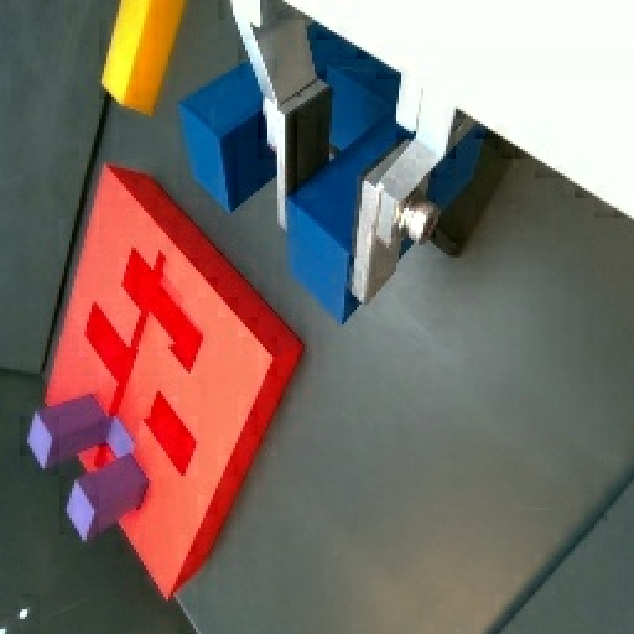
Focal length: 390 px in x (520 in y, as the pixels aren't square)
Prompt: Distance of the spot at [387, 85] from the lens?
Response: 19.6 cm

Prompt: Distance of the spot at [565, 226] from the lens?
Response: 24.9 cm

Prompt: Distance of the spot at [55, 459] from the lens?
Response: 36.7 cm

